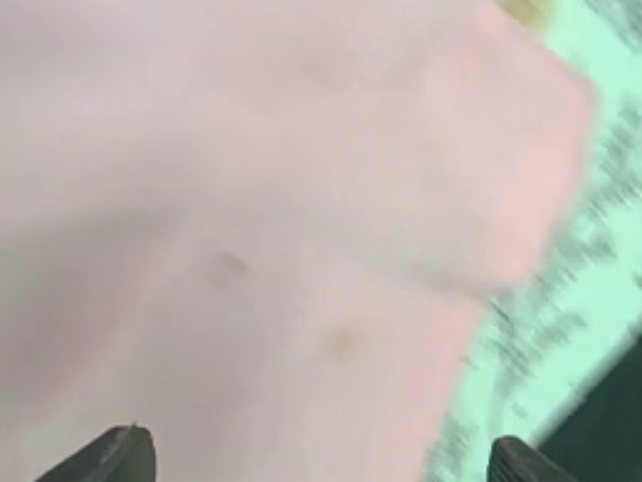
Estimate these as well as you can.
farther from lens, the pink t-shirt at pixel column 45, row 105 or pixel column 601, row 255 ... pixel column 601, row 255
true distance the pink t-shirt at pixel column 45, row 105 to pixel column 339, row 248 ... 80 millimetres
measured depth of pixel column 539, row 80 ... 244 millimetres
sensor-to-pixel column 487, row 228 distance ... 258 millimetres
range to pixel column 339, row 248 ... 243 millimetres
